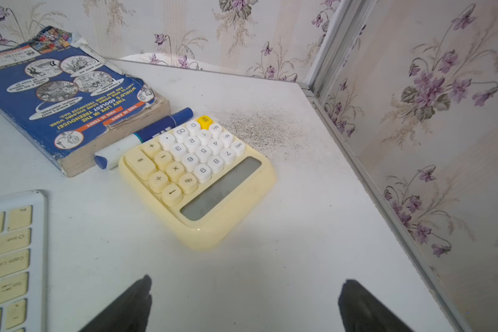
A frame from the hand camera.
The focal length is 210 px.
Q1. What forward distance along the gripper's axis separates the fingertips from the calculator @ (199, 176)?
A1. About 12.3 cm.

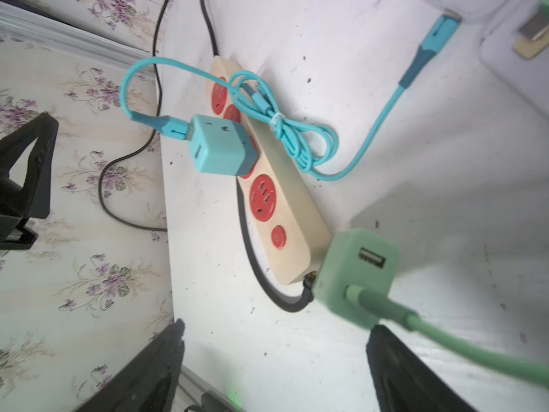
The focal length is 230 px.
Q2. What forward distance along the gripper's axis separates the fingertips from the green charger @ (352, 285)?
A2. About 1.8 cm.

